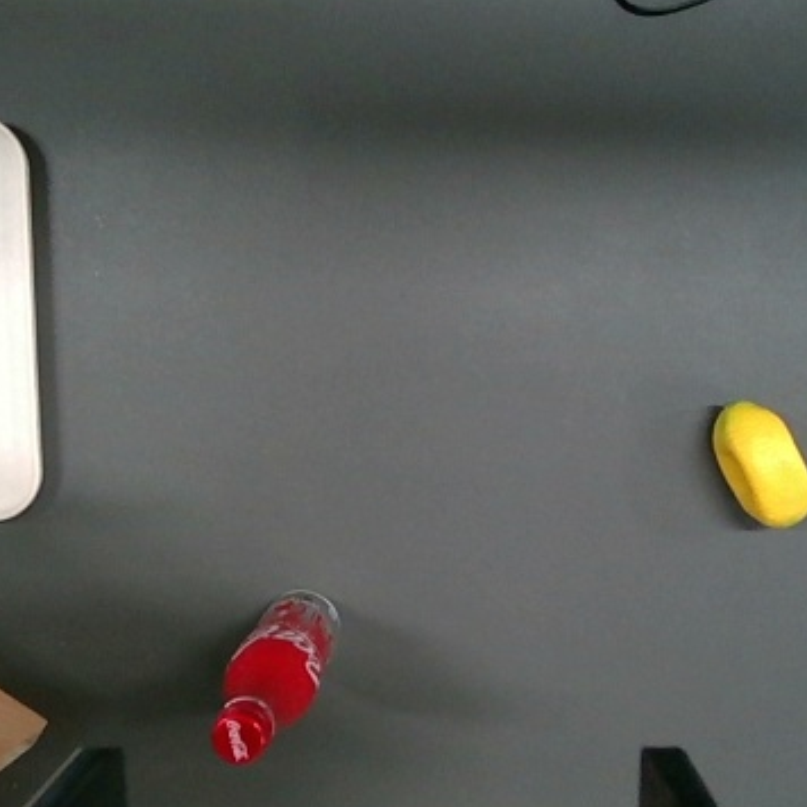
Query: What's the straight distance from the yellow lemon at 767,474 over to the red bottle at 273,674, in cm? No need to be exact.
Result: 32 centimetres
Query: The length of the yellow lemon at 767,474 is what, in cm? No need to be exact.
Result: 9 centimetres
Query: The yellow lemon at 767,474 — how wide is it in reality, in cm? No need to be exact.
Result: 5 centimetres
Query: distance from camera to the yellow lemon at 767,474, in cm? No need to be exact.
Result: 54 centimetres
